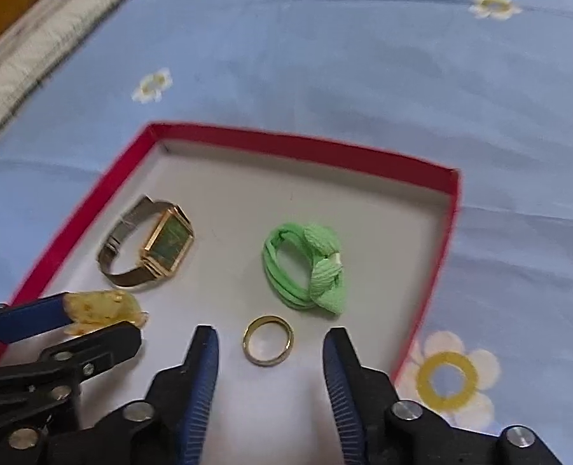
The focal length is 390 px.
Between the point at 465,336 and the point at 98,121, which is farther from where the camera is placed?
the point at 98,121

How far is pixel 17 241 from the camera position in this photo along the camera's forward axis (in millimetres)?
279

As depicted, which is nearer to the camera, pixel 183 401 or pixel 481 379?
pixel 183 401

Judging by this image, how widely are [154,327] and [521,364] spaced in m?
0.179

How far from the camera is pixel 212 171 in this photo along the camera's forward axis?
248 millimetres

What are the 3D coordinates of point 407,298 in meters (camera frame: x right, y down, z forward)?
(0.054, 0.029, 0.167)

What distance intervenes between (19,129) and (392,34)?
45.4 centimetres

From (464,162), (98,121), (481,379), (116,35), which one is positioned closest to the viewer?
(481,379)

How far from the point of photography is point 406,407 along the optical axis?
3.15 inches

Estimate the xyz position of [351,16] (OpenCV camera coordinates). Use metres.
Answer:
(0.059, -0.189, 0.303)

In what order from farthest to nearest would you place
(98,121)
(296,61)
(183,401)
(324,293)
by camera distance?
(98,121), (296,61), (324,293), (183,401)

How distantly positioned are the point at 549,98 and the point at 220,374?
250 millimetres

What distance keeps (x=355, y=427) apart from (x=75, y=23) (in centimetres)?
67.6

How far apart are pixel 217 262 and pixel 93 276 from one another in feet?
0.291

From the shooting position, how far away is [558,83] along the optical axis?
201mm

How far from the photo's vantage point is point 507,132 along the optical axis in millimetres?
196

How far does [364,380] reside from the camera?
0.095 m

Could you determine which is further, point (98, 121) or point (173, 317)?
point (98, 121)

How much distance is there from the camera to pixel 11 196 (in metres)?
0.325

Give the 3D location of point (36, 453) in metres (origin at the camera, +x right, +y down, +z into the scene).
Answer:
(-0.050, 0.045, 0.058)

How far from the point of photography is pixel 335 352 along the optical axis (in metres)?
0.110

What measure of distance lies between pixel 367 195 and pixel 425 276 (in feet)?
0.180

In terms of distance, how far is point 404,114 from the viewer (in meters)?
0.227
